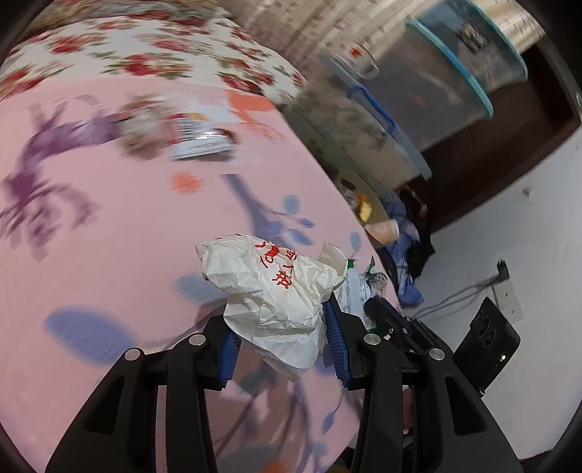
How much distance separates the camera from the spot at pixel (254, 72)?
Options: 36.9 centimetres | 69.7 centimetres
69.7 centimetres
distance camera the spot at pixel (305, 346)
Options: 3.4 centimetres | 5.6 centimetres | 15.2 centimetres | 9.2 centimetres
9.2 centimetres
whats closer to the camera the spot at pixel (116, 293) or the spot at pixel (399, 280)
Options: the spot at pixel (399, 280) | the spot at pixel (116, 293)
the spot at pixel (116, 293)
